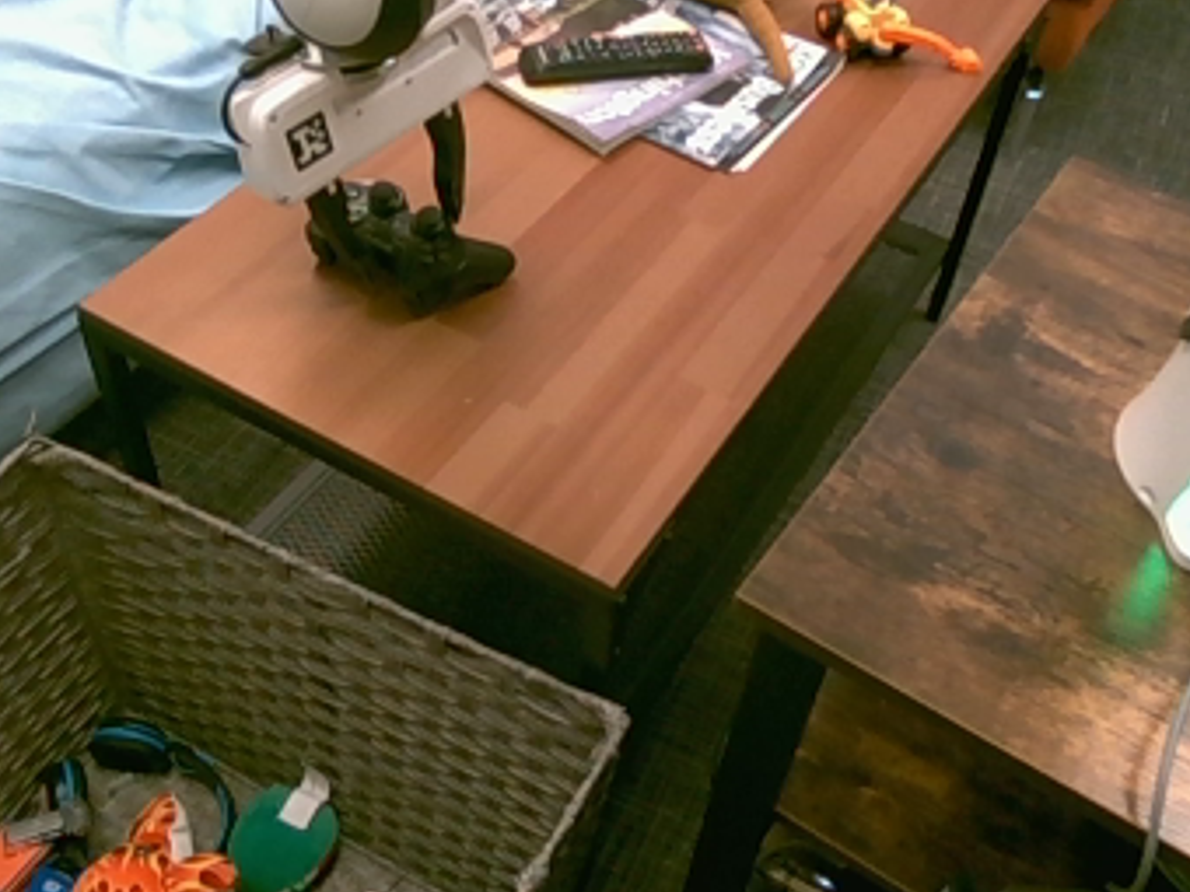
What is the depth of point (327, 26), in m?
0.728
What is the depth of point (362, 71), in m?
0.882
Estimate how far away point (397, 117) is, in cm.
93.0
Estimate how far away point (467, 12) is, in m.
0.930
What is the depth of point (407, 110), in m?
0.935
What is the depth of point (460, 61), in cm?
95.2
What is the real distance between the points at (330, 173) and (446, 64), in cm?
11.4
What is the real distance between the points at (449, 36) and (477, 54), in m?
0.028
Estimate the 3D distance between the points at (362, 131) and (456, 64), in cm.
8.8
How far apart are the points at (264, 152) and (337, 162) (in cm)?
5.8
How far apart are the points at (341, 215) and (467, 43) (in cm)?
14.7
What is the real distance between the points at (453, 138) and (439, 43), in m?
0.074
